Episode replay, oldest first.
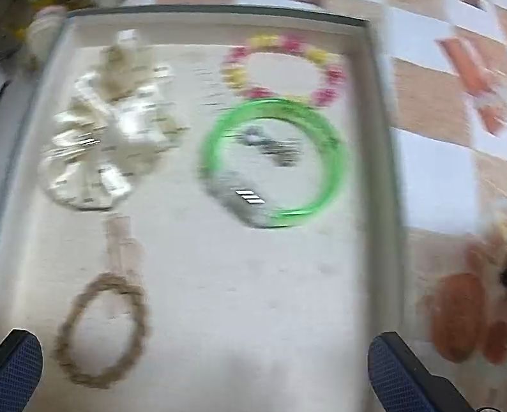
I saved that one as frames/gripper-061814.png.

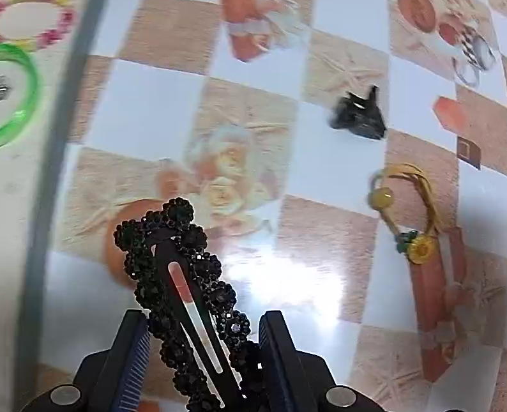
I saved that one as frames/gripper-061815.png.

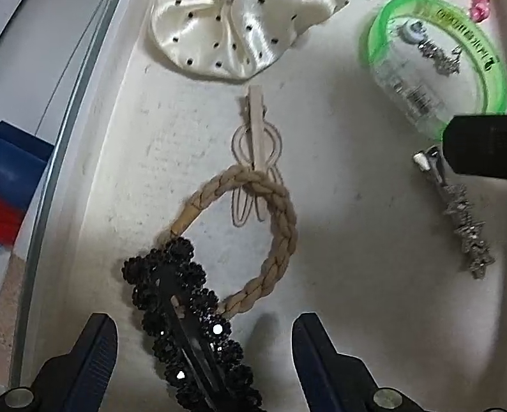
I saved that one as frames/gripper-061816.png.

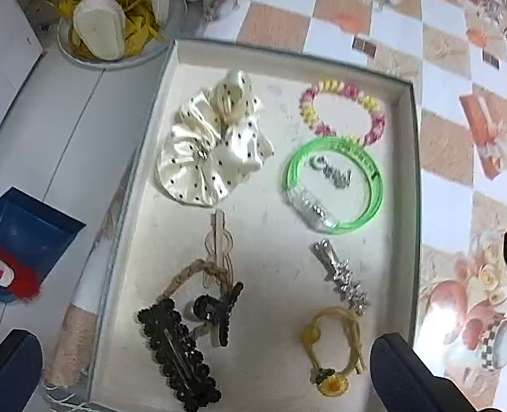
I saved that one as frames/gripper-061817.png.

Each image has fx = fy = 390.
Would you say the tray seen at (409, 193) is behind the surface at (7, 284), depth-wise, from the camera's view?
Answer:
No
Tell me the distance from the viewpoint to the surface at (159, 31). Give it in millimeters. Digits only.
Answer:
1022
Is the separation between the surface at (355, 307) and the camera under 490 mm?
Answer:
Yes
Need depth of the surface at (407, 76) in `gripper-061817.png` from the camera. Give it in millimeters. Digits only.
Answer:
365
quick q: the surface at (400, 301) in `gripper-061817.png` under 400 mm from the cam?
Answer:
Yes
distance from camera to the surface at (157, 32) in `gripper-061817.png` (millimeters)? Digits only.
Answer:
1010
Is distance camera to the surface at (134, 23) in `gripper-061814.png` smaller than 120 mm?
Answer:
No
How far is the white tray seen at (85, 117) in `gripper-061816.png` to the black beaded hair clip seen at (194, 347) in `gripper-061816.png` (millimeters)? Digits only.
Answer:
93
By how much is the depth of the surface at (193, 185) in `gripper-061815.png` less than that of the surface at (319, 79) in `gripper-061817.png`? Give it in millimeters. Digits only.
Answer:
103
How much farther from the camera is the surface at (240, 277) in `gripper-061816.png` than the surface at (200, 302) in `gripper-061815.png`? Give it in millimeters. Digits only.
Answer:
32
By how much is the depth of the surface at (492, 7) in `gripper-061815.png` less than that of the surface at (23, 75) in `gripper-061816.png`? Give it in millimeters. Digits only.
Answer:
434
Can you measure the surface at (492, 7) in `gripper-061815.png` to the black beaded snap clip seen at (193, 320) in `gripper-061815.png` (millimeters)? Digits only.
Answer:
434
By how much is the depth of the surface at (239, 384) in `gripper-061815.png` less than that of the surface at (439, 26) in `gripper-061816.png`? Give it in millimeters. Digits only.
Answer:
59
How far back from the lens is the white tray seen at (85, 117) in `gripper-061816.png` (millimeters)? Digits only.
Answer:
134
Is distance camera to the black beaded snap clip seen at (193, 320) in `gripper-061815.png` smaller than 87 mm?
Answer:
No
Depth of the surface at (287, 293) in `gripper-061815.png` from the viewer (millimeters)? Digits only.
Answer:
225
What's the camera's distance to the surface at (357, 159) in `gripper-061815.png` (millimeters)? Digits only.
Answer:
253
